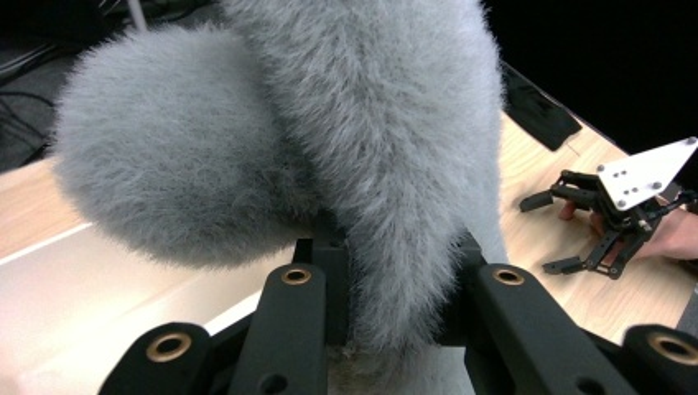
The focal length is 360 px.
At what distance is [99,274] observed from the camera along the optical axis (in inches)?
10.63

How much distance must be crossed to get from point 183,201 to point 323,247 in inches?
1.61

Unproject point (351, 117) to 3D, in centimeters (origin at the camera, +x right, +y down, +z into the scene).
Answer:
(0.0, -1.8, 7.9)

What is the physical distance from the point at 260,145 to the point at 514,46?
96.9 centimetres

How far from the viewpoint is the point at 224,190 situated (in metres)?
0.09

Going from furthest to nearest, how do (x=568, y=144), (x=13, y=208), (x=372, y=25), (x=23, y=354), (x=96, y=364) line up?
(x=568, y=144), (x=13, y=208), (x=96, y=364), (x=23, y=354), (x=372, y=25)

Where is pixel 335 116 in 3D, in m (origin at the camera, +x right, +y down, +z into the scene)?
(-0.003, -0.018, 0.079)

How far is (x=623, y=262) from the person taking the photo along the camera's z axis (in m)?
0.38

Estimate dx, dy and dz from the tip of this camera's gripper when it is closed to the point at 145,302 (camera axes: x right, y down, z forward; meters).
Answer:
(-0.198, 0.089, 0.216)

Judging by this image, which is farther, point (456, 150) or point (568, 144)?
point (568, 144)

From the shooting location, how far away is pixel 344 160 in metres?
0.08

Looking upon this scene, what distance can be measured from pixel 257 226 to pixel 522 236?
0.44m

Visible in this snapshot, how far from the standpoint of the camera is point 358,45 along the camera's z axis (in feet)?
0.25

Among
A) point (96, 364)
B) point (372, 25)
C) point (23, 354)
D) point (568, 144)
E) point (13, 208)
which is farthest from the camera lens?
point (568, 144)

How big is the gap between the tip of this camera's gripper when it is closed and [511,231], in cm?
40.0

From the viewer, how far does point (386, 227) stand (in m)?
0.08

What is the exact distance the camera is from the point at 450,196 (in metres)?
0.08

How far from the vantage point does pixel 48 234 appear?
0.35m

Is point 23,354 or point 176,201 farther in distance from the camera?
point 23,354

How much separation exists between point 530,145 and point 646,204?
0.682 ft

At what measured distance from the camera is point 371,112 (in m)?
0.08

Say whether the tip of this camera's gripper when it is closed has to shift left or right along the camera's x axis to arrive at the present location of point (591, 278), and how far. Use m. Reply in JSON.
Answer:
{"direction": "right", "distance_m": 0.290}

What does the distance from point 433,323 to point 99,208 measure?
0.283 ft

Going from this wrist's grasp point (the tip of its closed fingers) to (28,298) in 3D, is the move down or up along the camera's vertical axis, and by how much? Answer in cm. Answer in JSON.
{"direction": "down", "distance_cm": 6.1}

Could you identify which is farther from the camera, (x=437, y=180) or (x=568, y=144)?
(x=568, y=144)

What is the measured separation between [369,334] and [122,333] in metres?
0.33

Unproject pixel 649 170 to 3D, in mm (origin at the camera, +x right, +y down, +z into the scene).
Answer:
(301, -28, 355)
